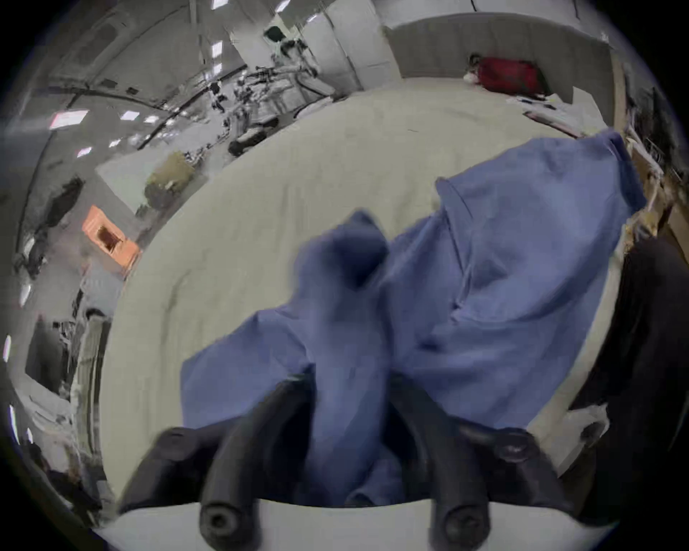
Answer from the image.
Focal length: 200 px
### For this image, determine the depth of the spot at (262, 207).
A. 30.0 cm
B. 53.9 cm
A

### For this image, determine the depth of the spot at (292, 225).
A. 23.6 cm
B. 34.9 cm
A

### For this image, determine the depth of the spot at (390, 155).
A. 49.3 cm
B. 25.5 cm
B

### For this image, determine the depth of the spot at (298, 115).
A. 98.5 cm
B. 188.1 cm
B

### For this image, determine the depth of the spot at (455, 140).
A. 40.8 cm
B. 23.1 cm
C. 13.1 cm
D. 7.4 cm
B

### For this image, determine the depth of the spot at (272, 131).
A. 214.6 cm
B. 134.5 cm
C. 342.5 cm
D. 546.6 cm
C

